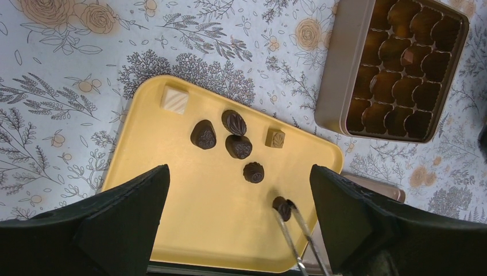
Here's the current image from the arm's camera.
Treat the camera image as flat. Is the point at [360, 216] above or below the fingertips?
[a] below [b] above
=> a
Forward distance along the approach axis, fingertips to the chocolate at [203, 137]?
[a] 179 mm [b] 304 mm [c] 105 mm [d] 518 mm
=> c
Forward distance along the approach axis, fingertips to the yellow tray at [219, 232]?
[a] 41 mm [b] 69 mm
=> a
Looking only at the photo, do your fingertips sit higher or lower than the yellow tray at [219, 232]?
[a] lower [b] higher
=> b
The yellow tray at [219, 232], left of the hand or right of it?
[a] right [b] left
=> b
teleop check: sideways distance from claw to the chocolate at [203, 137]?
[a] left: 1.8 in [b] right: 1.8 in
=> a
